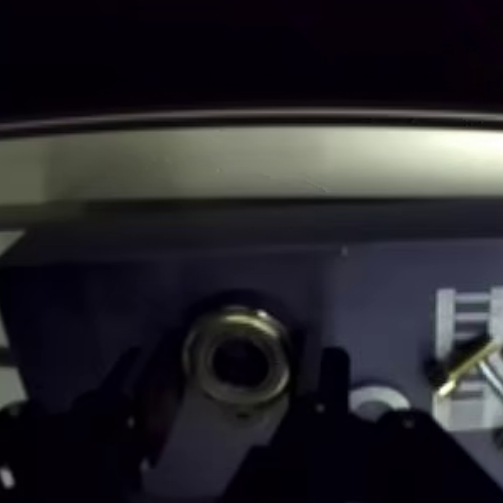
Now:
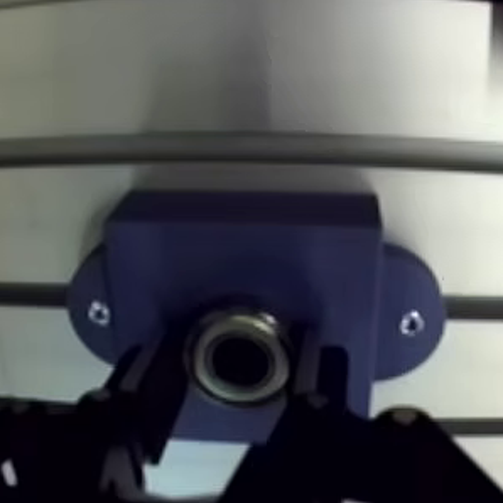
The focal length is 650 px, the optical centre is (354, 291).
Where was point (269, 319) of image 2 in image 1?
moved
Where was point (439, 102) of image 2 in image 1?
out of view
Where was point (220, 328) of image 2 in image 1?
moved
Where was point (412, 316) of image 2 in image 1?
out of view
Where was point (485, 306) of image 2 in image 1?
out of view
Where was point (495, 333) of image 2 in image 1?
out of view
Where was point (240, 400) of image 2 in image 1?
moved
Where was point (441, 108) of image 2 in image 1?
out of view
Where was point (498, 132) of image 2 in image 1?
out of view
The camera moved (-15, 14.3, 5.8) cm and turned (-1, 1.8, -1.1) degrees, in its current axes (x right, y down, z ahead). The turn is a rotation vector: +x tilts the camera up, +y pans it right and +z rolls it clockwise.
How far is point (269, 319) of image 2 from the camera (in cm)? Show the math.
Same point in image 1: it moved, so can't triangulate
Depth: about 17.2 cm
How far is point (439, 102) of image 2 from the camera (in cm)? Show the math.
Same point in image 1: out of view, so can't triangulate
Depth: about 17.4 cm
